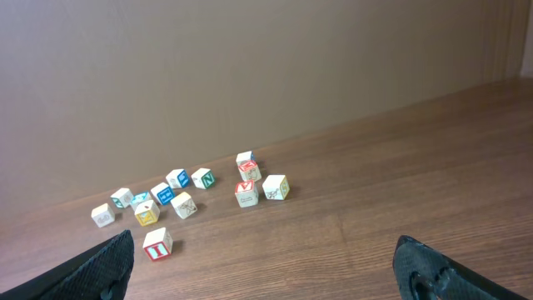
1. What's the distance to the yellow-faced cube at (146, 212) from the camera position? (Unit: centimeters)
about 47.7 cm
2. will need to grip the yellow-faced cube at (146, 212), how wide is it
(Unit: centimeters)
about 4.0 cm
